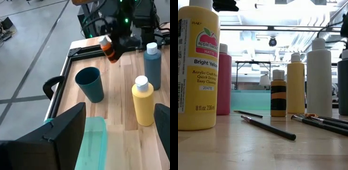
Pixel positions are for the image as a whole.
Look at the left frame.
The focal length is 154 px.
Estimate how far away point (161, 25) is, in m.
0.771
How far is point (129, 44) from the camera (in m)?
0.444
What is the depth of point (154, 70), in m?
0.443
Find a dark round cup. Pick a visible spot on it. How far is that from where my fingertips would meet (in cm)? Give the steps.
Where the fingertips would meet: pixel (121, 113), depth ≈ 11.0 cm
Dark round cup: pixel (89, 84), depth ≈ 45.0 cm
Forward = object depth − fingertip depth = 45.0 − 11.0 = 34.0 cm
Right of the fingertips ≈ -6.4 cm
Down from the fingertips ≈ -2.4 cm
Straight-line distance = √(forward² + right² + down²) = √(34.0² + (-6.4)² + (-2.4)²) = 34.7 cm
